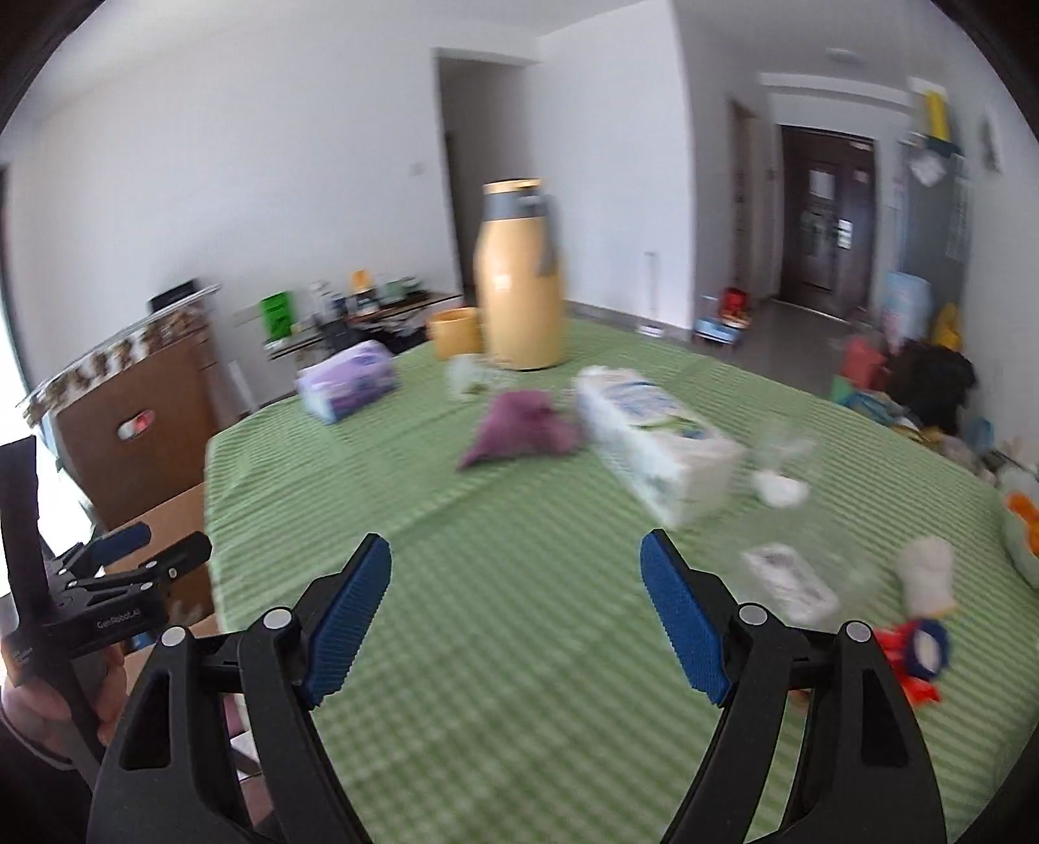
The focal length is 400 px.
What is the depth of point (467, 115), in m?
3.30
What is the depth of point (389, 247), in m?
2.48
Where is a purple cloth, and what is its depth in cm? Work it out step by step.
Location: (519, 431)
Edge pixels: (512, 390), (521, 456)
Size in the image = sqrt((521 - 512)^2 + (456 - 390)^2) = 67 px
Real size ≈ 7.3 cm
Distance = focal length * real size / size in the image = 400 * 7.3 / 67 = 43.6 cm
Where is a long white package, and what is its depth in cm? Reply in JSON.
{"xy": [656, 442], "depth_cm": 33.4}
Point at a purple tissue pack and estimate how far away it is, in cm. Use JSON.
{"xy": [347, 380], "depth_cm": 56.5}
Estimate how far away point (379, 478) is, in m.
0.44
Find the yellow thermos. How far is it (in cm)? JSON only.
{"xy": [519, 278], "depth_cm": 57.8}
